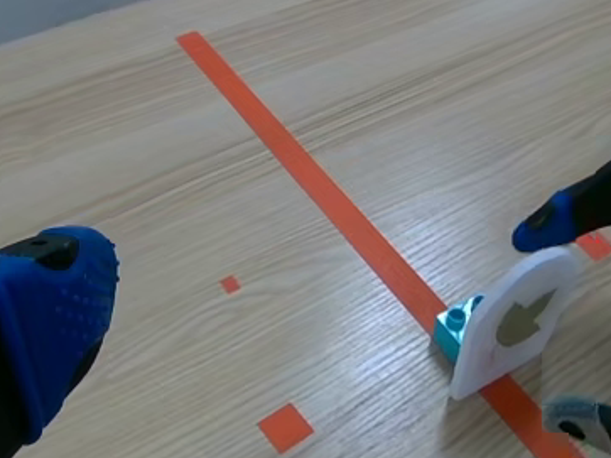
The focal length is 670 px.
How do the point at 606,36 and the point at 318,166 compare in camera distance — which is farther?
the point at 606,36

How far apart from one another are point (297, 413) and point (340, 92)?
0.25 metres

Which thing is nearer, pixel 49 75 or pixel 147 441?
pixel 147 441

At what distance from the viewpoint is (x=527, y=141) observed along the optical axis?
447mm

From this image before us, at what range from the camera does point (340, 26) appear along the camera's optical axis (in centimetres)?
53.4

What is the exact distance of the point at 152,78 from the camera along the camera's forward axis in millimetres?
488

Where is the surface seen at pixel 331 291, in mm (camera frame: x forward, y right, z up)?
(368, 15, -35)

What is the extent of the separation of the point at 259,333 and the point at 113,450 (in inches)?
3.53

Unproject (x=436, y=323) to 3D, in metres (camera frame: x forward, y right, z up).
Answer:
(0.342, 0.068, -0.049)

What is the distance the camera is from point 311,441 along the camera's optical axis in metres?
0.31

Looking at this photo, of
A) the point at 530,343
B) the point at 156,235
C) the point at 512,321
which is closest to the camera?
the point at 512,321

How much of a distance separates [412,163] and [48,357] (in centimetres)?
35.6

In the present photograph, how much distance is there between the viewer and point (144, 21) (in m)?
0.54

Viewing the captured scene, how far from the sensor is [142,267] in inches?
14.89

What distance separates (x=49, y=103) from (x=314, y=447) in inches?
12.08

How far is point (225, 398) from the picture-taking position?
1.074 feet

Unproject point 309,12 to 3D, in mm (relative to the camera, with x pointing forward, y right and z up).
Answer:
(546, 4, 178)

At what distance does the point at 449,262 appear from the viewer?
1.246ft

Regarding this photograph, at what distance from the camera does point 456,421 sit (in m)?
0.32

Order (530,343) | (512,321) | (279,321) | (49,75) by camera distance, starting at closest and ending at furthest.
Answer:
1. (512,321)
2. (530,343)
3. (279,321)
4. (49,75)

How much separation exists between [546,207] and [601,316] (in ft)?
0.26

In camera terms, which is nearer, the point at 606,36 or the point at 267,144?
the point at 267,144

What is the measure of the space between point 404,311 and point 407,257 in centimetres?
3.7
